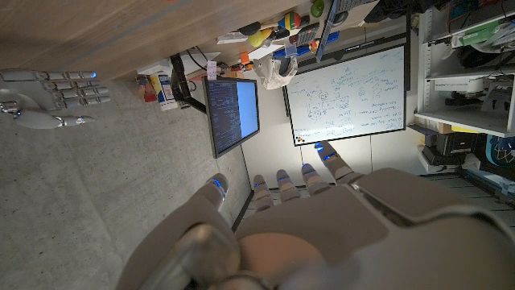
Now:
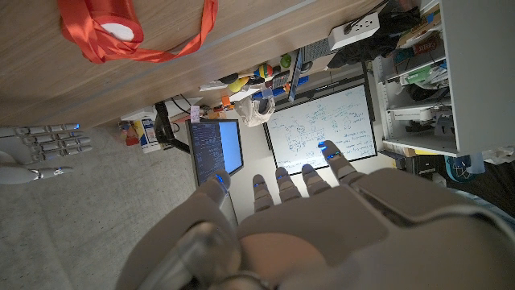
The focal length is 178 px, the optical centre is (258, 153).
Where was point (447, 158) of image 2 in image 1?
[490, 137]
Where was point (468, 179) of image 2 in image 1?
[510, 163]
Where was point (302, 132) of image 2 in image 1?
[324, 99]
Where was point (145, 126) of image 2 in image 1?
[161, 83]
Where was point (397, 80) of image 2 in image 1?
[447, 40]
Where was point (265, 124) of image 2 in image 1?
[284, 88]
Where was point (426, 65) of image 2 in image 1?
[491, 21]
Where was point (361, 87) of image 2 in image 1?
[400, 49]
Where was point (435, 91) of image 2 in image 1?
[496, 55]
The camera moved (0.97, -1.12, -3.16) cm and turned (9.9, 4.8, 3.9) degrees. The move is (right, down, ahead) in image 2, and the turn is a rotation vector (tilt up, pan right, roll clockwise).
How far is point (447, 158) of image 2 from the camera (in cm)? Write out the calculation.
Match in image 1: (490, 137)
Lens distortion: small
With the camera's turn undone = (490, 137) rotated by (-9.9, -4.8, -3.9) degrees = (452, 154)
Parallax in x = 452 - 447 = 5 px, too small to triangulate
Depth: about 149.7 cm
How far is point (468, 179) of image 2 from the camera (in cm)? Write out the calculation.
Match in image 1: (510, 163)
Lens distortion: small
With the camera's turn undone = (510, 163) rotated by (-9.9, -4.8, -3.9) degrees = (474, 176)
Parallax in x = 474 - 468 = 6 px, too small to triangulate
Depth: about 150.4 cm
